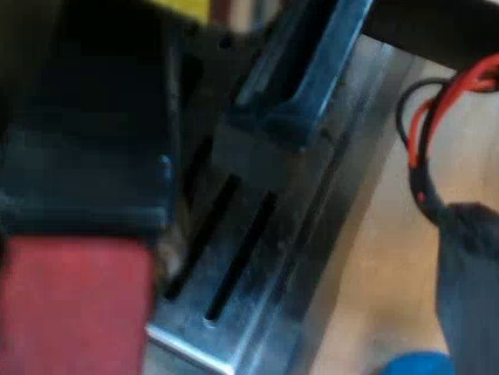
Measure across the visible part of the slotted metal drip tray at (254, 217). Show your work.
True span ≈ 4.6 cm
Opposite edges: (207, 162), (317, 219)
Apparent span = √((317 - 207)² + (219 - 162)²) = 124 px
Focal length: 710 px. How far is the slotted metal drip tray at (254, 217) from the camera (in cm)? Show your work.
Distance = focal length × true span / apparent span = 710 × 4.6 / 124 = 26.3 cm
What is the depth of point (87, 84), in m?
0.10
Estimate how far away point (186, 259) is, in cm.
24.5
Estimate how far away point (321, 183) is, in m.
0.27
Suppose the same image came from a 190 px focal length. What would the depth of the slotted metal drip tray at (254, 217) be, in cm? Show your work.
Distance = focal length × true span / apparent span = 190 × 4.6 / 124 = 7.0 cm
